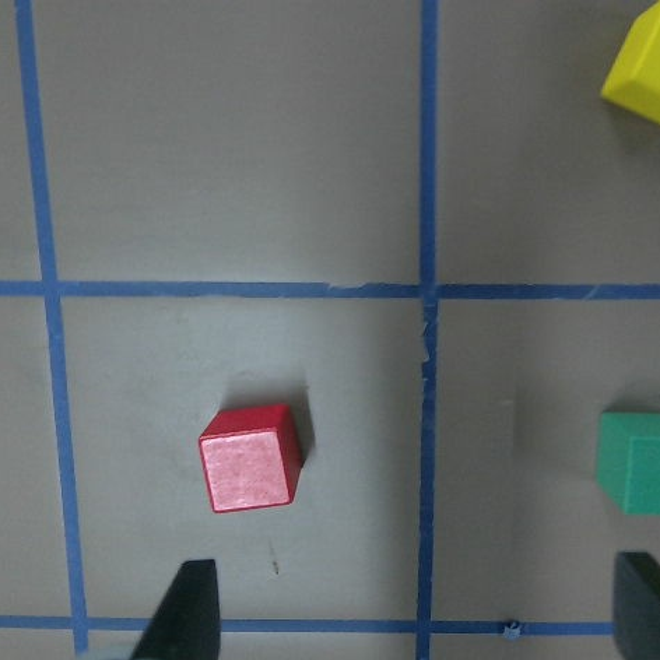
Going 0.3 meters along the direction the fingers point: short of the red block near (252, 460) still?
No
Going 0.09 meters along the direction the fingers point: short of the green block near (653, 467) still?
Yes
Relative to the hand, does the red block near (252, 460) fall on the left or right?
Left
Is the tool tip left of the green block near (653, 467)?
Yes
